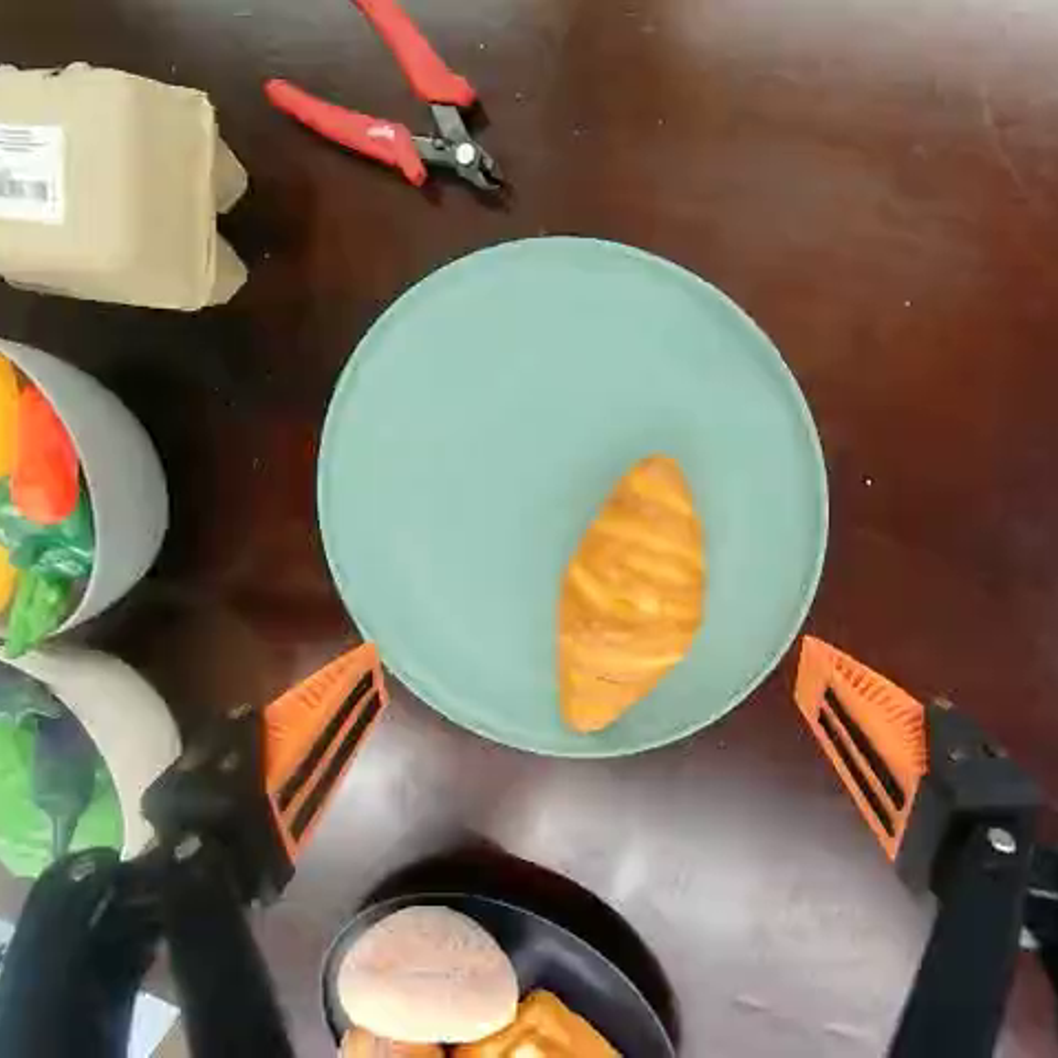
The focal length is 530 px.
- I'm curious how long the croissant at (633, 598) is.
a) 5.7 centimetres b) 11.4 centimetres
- b
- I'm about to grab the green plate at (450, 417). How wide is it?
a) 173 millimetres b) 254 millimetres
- b
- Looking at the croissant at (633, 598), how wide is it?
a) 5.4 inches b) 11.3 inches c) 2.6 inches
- c
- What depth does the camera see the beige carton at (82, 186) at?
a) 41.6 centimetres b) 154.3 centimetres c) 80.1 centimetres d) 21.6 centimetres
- d
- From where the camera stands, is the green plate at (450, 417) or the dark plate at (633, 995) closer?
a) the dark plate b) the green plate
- b
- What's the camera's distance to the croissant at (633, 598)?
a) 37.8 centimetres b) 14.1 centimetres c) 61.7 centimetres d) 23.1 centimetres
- d
